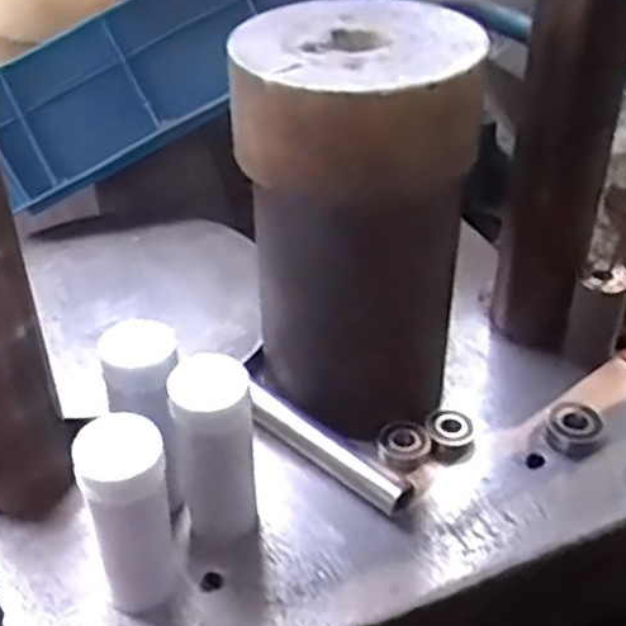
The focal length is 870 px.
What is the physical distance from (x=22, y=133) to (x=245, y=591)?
446mm

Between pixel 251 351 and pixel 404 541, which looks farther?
pixel 251 351

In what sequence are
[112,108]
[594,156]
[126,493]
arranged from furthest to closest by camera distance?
[112,108], [594,156], [126,493]

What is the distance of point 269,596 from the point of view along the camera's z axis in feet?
1.656

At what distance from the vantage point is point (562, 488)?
1.851ft

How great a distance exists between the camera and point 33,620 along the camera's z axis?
0.488 metres

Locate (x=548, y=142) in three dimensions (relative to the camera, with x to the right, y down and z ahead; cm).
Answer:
(16.0, -11.6, 59.4)

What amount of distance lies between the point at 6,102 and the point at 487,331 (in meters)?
0.446

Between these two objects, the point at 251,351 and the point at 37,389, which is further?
the point at 251,351

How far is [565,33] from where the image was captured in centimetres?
54.1

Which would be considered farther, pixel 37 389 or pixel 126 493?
pixel 37 389

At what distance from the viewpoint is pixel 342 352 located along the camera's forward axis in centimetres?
57.7

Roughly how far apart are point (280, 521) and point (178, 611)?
0.275ft

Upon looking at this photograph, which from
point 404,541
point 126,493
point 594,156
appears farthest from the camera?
point 594,156

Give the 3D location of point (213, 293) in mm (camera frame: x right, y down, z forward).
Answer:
(-81, -16, 701)

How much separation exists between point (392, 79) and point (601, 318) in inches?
11.00

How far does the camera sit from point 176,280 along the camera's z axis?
2.338 feet

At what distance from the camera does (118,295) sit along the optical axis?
2.292 feet

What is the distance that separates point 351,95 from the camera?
436mm

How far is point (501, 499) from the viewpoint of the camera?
0.559 meters

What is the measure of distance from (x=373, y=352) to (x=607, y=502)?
0.173m

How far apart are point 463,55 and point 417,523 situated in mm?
282

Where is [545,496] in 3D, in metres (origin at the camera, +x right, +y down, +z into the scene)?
(0.148, 0.117, 0.561)
